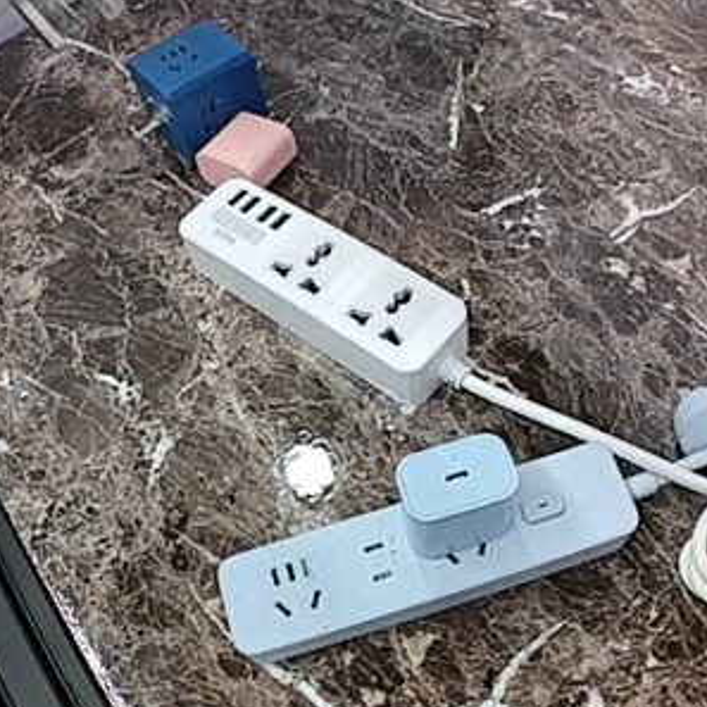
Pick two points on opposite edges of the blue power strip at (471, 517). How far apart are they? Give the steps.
True span ≈ 17.2 cm
Edges: (226, 602), (618, 468)
Span in pixels = √((618 - 226)² + (602 - 468)²) = 414 px
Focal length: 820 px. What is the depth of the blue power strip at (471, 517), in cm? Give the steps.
Distance from the camera = focal length × true span / span in pixels = 820 × 17.2 / 414 = 34.1 cm
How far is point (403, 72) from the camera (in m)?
0.482
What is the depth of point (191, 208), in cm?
46.1
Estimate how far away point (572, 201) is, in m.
0.415
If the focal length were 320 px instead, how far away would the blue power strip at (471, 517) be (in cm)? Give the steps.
Distance from the camera = focal length × true span / span in pixels = 320 × 17.2 / 414 = 13.3 cm
